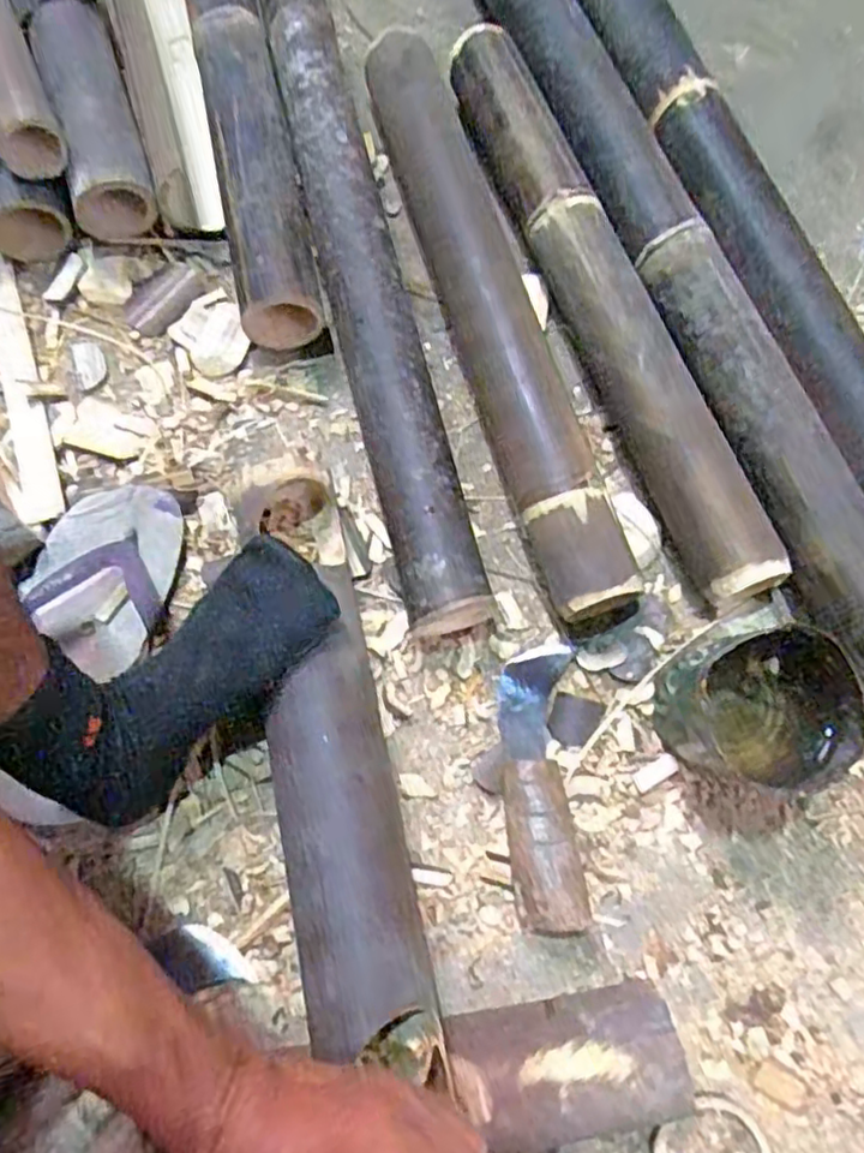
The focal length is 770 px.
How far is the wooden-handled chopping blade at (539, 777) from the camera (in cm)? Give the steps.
Endpoints: (533, 649), (554, 936)
Real span ~ 21.0 cm
Apparent span = sqrt((554 - 533)**2 + (936 - 649)**2) = 288 px
Distance from the camera = focal length * real span / apparent span = 770 * 21.0 / 288 = 56.1 cm
